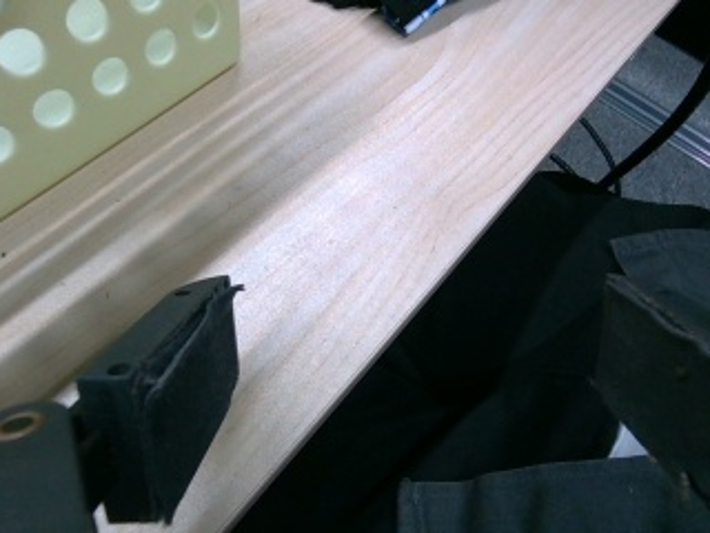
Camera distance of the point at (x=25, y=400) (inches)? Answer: 4.1 in.
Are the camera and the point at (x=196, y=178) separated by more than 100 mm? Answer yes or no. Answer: Yes.
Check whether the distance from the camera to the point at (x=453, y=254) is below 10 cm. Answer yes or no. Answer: No.
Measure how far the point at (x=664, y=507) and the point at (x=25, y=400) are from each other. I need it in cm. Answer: 21.5 cm.
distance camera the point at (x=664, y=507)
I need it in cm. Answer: 18.0 cm.
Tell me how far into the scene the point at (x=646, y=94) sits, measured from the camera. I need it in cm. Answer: 119.5 cm.
